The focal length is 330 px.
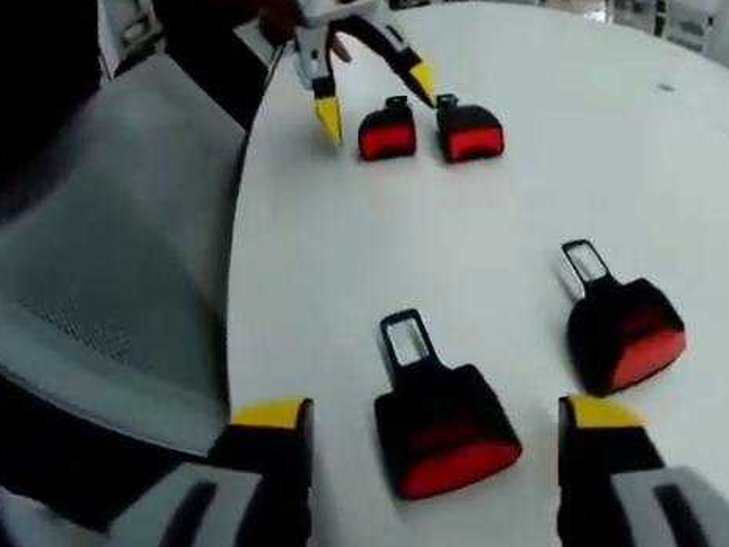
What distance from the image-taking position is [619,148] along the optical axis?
223 mm

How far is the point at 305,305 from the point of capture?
0.662 feet

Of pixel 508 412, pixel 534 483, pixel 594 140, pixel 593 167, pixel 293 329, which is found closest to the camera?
pixel 534 483

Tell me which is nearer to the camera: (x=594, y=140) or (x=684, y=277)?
(x=684, y=277)

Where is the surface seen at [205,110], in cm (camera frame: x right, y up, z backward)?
(-22.8, 21.4, -37.9)

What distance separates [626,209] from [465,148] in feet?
0.443

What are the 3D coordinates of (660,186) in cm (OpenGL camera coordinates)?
(23.6, 6.9, -18.2)

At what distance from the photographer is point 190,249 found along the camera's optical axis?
0.864 ft

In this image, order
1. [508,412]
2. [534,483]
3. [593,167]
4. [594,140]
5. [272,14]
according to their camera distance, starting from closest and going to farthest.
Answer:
1. [534,483]
2. [508,412]
3. [593,167]
4. [594,140]
5. [272,14]

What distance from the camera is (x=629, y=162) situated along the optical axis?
8.17 inches

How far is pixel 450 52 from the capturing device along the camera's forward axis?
0.512 metres

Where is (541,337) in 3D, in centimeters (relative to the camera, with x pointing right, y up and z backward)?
(8.7, -3.3, -14.7)

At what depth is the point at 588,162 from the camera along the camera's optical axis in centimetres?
21.9

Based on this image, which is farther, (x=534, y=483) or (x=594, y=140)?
(x=594, y=140)

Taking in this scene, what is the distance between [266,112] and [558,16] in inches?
41.32

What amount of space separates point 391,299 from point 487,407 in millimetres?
91

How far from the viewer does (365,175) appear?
0.277 metres

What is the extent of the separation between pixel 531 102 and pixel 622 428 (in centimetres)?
36.3

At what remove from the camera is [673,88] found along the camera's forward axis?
29.1cm

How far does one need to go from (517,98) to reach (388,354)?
34.0 cm

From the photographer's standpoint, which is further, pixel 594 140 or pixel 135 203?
pixel 594 140

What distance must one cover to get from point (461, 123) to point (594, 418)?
0.234 m

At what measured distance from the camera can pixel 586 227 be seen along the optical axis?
180 millimetres
